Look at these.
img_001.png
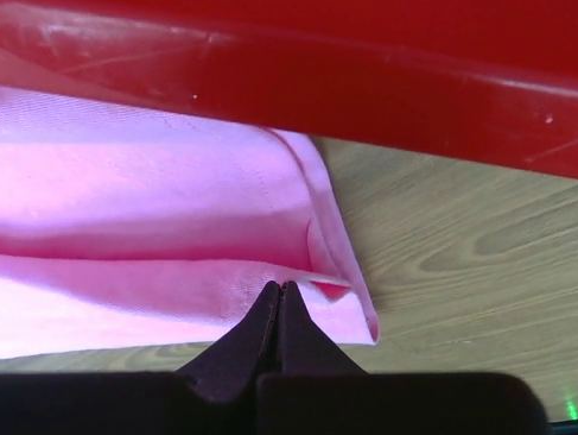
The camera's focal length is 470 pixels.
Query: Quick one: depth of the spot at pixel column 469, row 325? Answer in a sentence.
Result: The range from the camera to the spot at pixel column 469, row 325 is 8.8 inches.
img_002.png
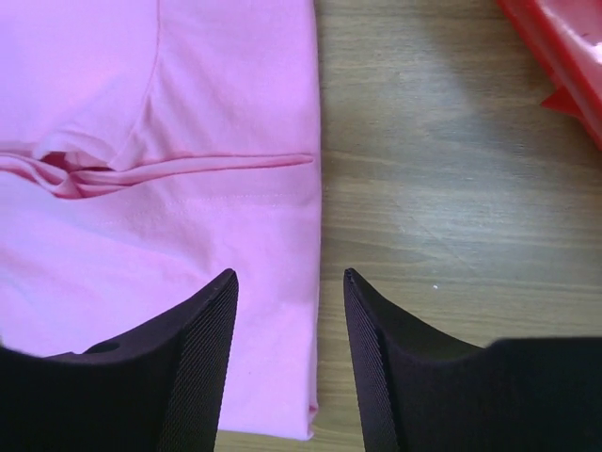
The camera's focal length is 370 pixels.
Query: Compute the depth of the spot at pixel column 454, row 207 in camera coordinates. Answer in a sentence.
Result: Looking through the camera, the spot at pixel column 454, row 207 is about 7.8 inches away.
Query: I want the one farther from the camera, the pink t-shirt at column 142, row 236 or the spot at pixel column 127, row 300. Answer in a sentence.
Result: Of the pair the pink t-shirt at column 142, row 236 and the spot at pixel column 127, row 300, the one farther out is the spot at pixel column 127, row 300.
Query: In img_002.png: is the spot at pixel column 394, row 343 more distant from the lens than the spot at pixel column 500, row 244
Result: no
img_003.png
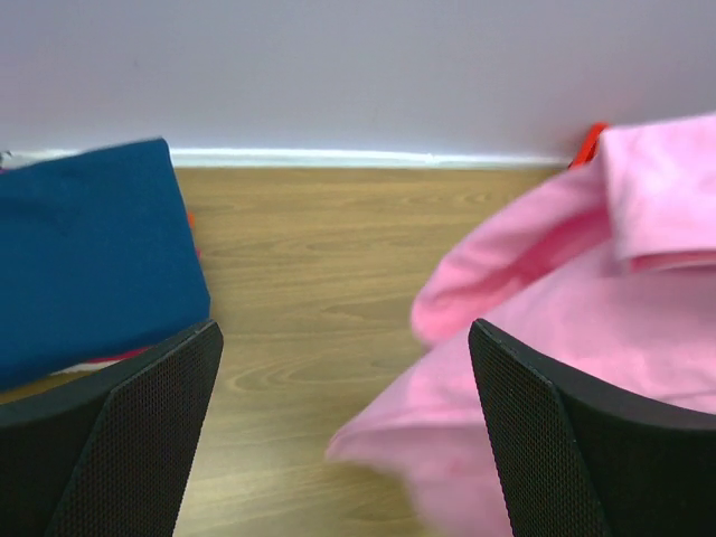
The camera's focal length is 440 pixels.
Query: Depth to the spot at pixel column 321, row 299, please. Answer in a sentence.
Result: In camera coordinates, the spot at pixel column 321, row 299 has a depth of 21.2 inches.
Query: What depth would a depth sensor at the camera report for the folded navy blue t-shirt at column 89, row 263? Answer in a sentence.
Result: From the look of it, the folded navy blue t-shirt at column 89, row 263 is 16.0 inches from the camera.
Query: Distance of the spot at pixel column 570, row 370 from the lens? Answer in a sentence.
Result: The camera is separated from the spot at pixel column 570, row 370 by 3.8 inches.
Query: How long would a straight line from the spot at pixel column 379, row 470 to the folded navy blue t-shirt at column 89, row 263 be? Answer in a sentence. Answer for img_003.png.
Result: The estimated distance from the folded navy blue t-shirt at column 89, row 263 to the spot at pixel column 379, row 470 is 13.8 inches.
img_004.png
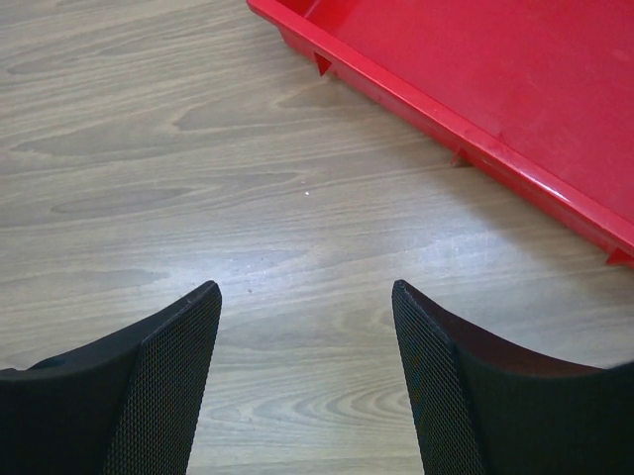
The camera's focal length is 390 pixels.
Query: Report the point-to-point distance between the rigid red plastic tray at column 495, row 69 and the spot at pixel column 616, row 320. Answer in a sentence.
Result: The rigid red plastic tray at column 495, row 69 and the spot at pixel column 616, row 320 are 9.2 inches apart.
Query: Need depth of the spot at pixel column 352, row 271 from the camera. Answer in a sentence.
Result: In camera coordinates, the spot at pixel column 352, row 271 has a depth of 13.5 inches.
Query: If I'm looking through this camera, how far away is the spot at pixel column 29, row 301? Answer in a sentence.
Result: The picture puts the spot at pixel column 29, row 301 at a depth of 15.3 inches.
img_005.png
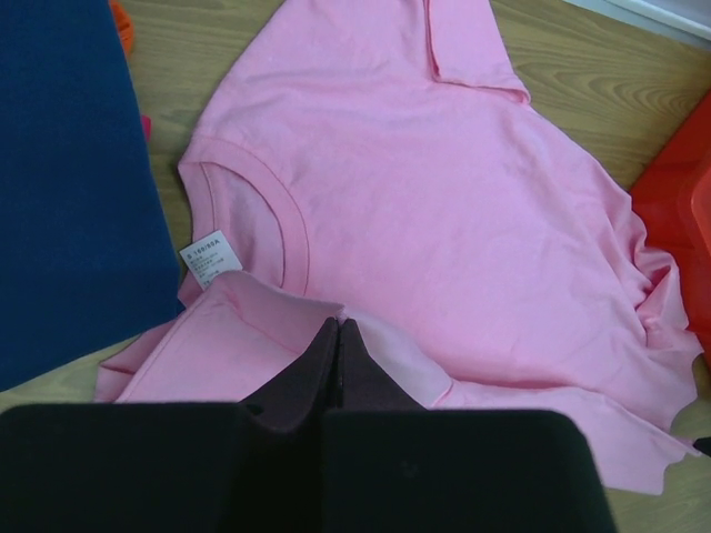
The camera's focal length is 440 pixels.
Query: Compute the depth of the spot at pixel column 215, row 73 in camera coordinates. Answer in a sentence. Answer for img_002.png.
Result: The scene depth at the spot at pixel column 215, row 73 is 7.0 inches.
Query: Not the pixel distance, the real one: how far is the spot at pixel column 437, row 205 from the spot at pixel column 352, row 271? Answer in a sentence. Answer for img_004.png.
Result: A string stretched from the spot at pixel column 437, row 205 to the spot at pixel column 352, row 271 would measure 3.7 inches.
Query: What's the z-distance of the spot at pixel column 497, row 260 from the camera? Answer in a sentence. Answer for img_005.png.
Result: The camera is separated from the spot at pixel column 497, row 260 by 15.6 inches.
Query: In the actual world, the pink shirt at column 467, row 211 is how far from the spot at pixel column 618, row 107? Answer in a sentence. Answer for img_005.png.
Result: The distance from the pink shirt at column 467, row 211 to the spot at pixel column 618, row 107 is 8.4 inches.
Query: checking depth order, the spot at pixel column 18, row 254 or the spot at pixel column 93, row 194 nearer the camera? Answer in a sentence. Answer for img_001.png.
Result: Of the spot at pixel column 18, row 254 and the spot at pixel column 93, row 194, the shallower in depth is the spot at pixel column 93, row 194.
